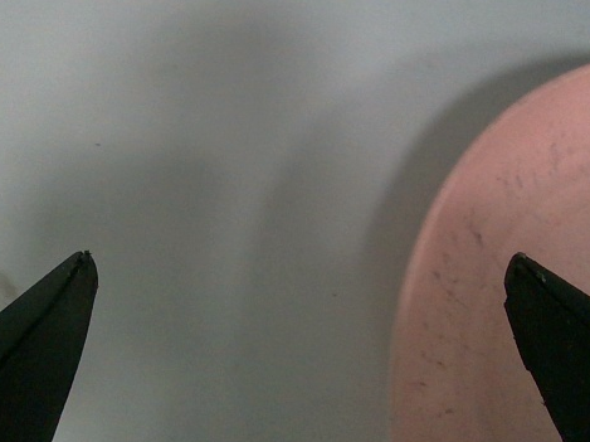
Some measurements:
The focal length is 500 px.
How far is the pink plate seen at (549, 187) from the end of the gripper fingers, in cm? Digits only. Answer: 12.0
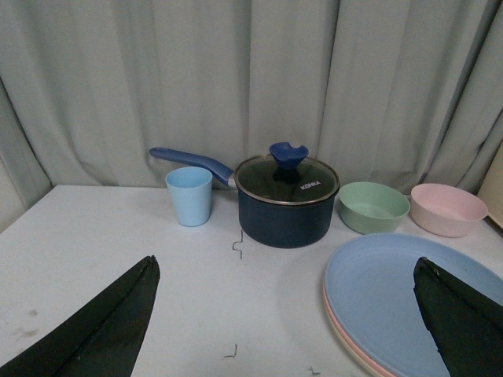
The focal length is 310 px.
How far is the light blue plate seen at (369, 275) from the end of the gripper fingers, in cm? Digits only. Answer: 38.2
